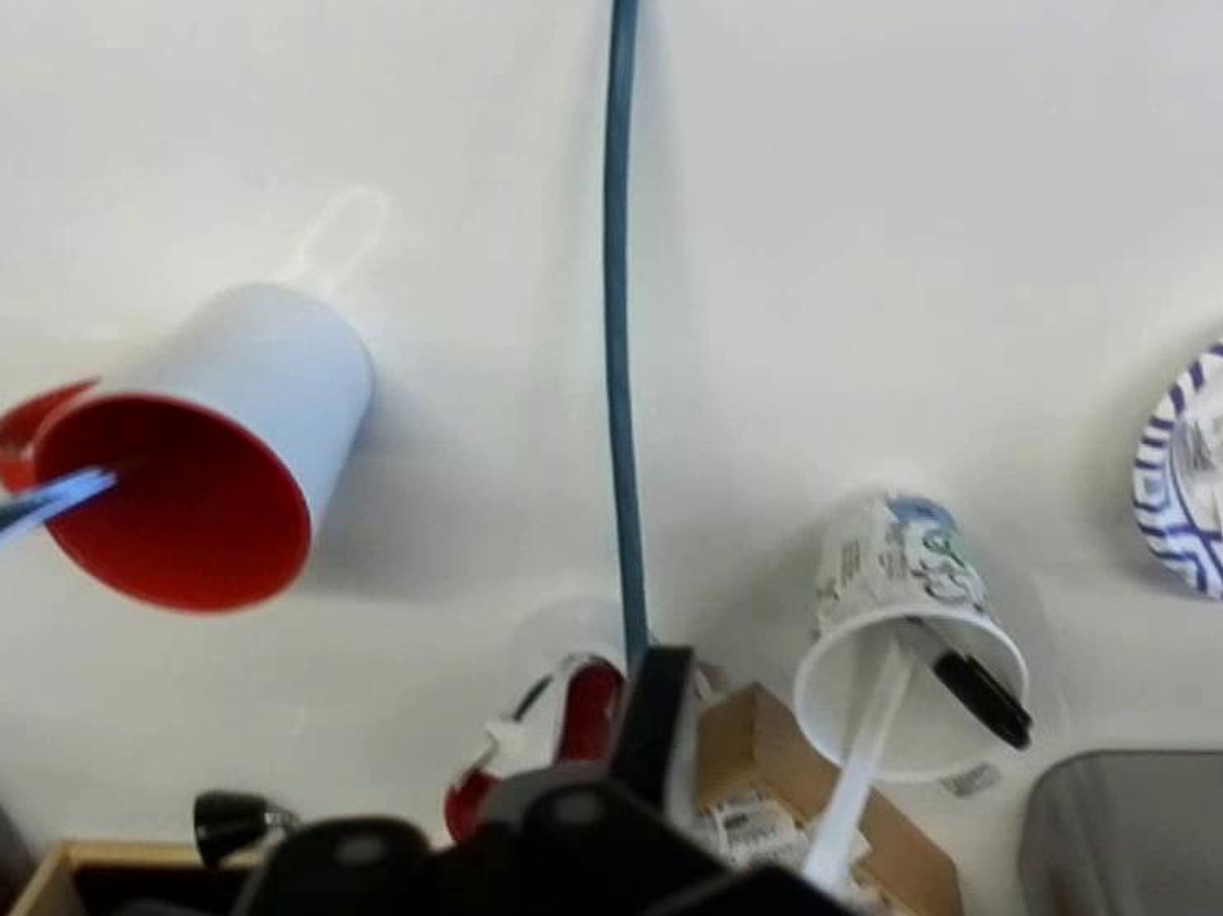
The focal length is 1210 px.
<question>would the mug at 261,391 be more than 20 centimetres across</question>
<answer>Nope</answer>
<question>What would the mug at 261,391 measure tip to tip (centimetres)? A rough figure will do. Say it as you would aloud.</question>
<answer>Thirteen centimetres</answer>
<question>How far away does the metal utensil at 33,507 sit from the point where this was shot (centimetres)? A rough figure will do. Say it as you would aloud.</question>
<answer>Forty centimetres</answer>
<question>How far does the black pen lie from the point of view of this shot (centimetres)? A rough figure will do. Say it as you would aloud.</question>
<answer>Forty-six centimetres</answer>
